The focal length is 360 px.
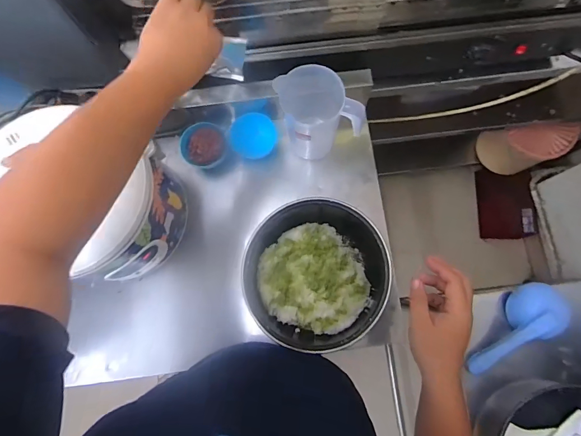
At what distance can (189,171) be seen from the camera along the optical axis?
0.758m

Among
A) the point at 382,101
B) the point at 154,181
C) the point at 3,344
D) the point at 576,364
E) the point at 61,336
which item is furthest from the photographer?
the point at 382,101

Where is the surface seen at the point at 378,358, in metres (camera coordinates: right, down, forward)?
(0.259, 0.413, 1.047)

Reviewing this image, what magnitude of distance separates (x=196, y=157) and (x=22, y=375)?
0.523 meters

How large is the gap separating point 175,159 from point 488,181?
139.1cm

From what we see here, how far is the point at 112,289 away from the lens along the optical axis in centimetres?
70.3

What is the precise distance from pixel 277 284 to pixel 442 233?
1.190 meters

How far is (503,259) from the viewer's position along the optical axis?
61.24 inches

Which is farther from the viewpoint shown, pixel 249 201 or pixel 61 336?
pixel 249 201

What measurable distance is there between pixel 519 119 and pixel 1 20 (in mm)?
1354

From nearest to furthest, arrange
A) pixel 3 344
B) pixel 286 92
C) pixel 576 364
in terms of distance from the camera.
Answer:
pixel 3 344, pixel 286 92, pixel 576 364

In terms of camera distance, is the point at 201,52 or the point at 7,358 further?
the point at 201,52

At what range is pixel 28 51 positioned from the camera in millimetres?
740

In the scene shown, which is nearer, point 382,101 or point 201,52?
point 201,52

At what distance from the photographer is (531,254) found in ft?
4.857

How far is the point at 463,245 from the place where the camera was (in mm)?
1595

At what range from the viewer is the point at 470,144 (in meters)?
1.528

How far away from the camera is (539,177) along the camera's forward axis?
4.698 ft

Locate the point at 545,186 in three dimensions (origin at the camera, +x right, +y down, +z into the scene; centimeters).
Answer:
(101.2, -12.5, 139.4)

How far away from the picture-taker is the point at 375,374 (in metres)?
1.044

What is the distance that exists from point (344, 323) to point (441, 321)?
21.0cm

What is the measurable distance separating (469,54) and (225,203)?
22.50 inches

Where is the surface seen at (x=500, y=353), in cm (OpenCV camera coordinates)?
(36.6, 23.6, 61.5)
